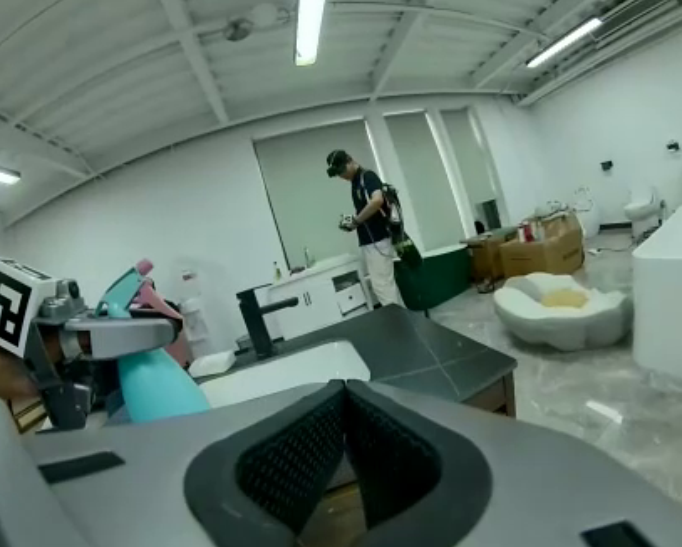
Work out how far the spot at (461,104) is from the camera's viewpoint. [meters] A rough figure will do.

3.33 m

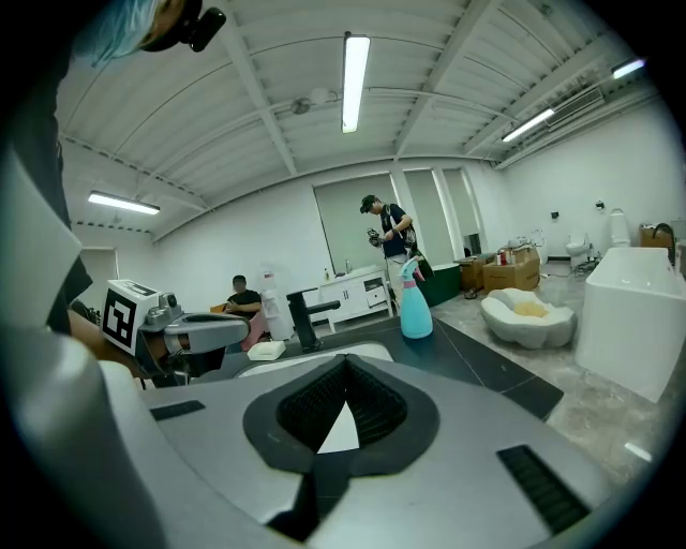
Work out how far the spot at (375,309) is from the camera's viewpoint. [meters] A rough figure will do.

2.47 m

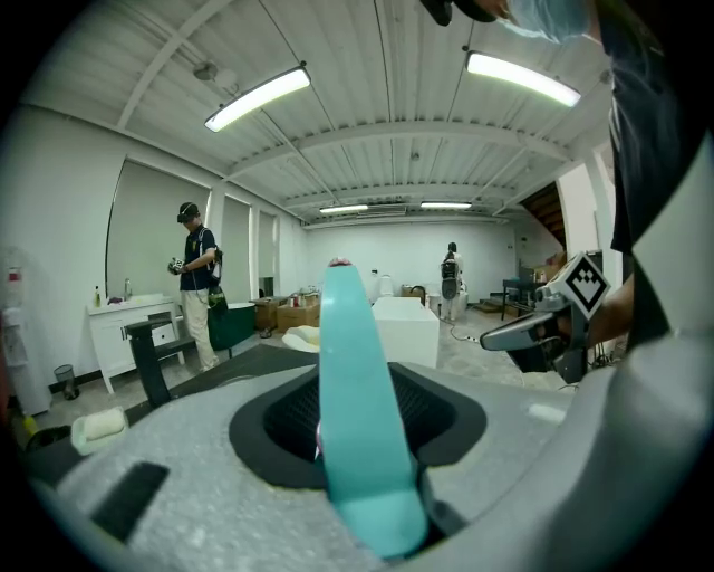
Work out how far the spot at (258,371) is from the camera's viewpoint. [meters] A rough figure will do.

0.40 m

